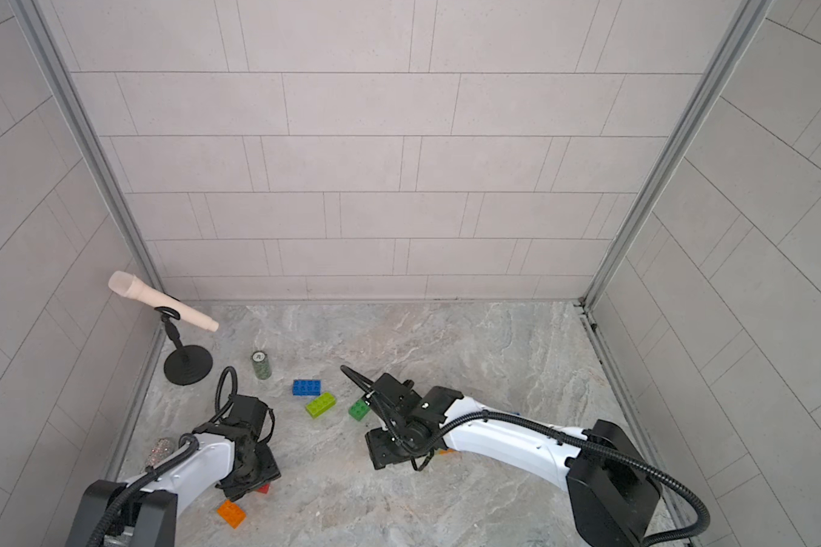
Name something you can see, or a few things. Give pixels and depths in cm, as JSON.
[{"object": "beige microphone", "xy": [127, 284], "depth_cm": 84.3}, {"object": "green battery cell", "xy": [260, 360], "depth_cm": 101.1}, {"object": "black microphone stand", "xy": [188, 365], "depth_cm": 105.7}]
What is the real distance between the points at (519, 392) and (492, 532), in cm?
32.9
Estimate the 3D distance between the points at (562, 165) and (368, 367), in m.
0.614
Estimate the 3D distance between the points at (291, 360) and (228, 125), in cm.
52.6
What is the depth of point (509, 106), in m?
0.862
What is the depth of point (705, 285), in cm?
85.0
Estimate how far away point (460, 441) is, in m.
0.588
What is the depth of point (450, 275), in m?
1.199
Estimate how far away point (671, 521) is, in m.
0.849
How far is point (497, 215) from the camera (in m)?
1.044
